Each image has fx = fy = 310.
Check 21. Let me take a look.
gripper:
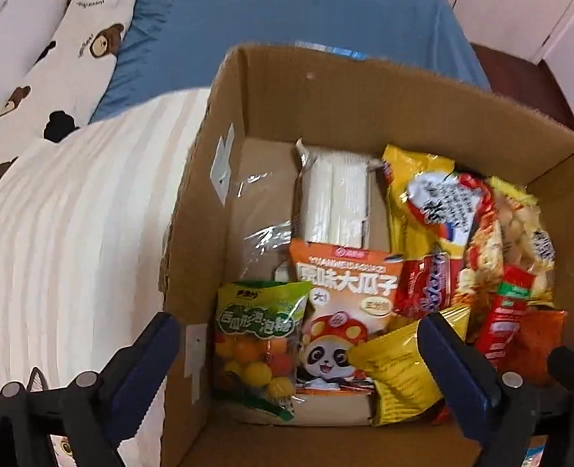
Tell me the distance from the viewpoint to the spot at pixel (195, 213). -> Roughly 158 mm.
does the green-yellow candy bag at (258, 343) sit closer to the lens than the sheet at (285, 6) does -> Yes.
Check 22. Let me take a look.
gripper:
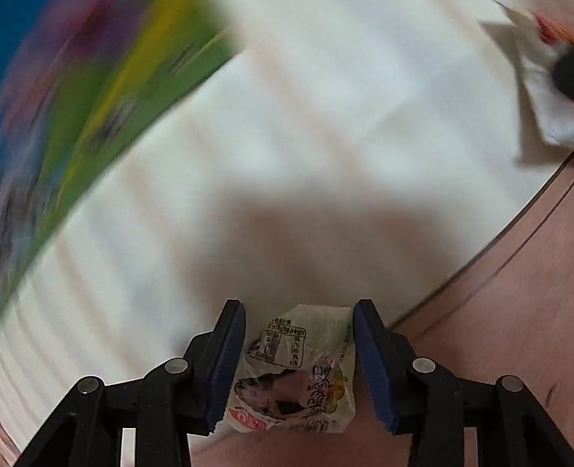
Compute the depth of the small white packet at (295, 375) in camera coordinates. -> Roughly 109 mm.
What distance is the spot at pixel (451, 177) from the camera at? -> Roughly 113 mm.
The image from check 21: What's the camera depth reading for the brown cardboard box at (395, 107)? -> Roughly 206 mm.
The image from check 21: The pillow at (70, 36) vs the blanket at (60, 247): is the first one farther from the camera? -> Yes.
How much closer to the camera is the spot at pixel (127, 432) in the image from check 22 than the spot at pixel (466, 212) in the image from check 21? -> 82 mm.
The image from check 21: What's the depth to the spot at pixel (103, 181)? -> Roughly 251 mm.
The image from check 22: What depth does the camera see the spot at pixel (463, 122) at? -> Roughly 110 mm.
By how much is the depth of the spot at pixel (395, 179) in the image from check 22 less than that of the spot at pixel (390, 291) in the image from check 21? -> 86 mm.
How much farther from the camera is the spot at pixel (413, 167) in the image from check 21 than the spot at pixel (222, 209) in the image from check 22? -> 113 mm.
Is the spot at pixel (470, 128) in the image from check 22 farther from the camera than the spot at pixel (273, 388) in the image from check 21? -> No.
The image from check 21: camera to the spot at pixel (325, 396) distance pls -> Roughly 205 mm.
